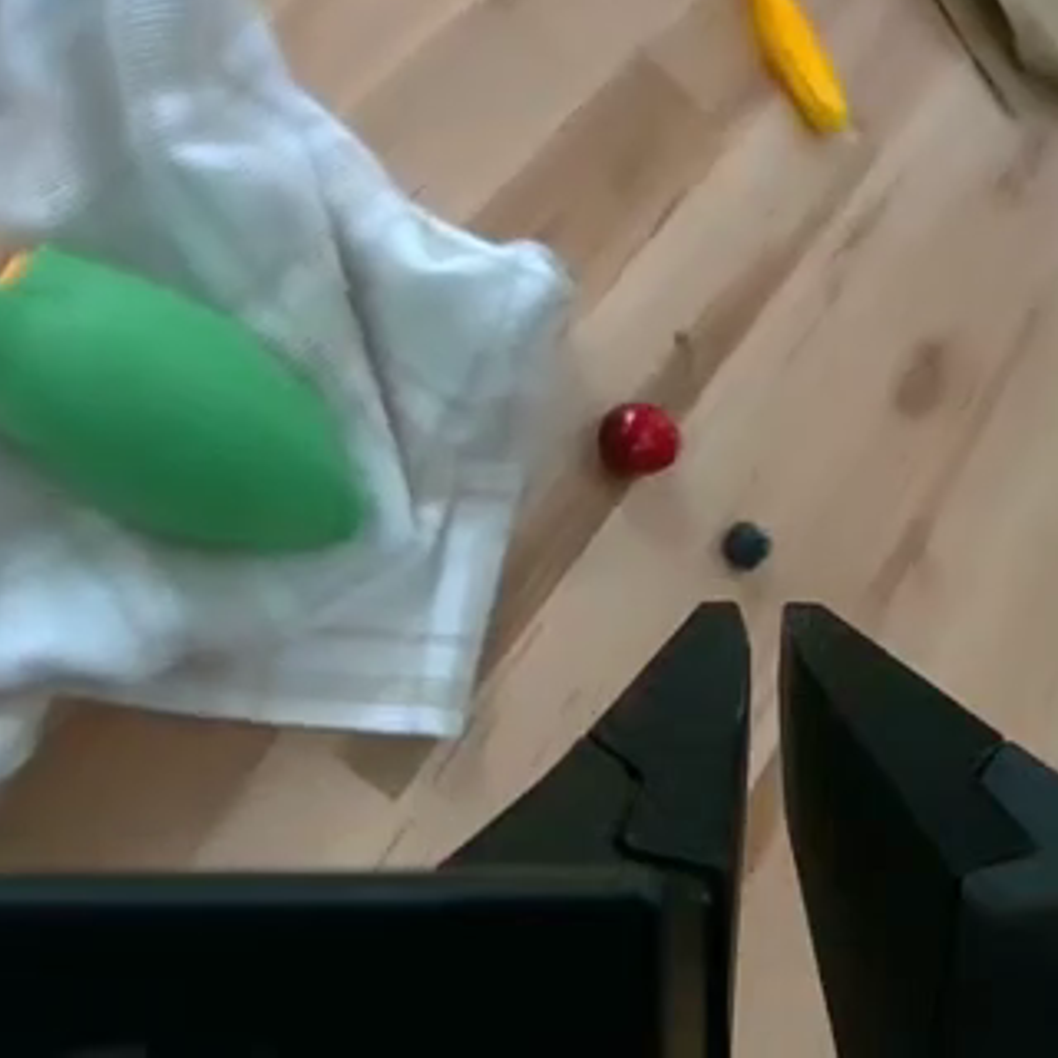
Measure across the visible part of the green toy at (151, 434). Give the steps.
Physical span ≈ 4.8 cm
Opposite edges: (106, 510), (223, 315)
Span in the image = √((223 - 106)² + (510 - 315)²) = 227 px
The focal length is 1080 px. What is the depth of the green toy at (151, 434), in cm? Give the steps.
Distance = focal length · physical span / span in the image = 1080 · 4.8 / 227 = 22.8 cm
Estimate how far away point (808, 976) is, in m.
0.334
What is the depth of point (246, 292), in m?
0.244
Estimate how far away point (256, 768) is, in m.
0.264
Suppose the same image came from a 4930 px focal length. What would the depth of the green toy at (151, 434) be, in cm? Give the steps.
Distance = focal length · physical span / span in the image = 4930 · 4.8 / 227 = 104.2 cm
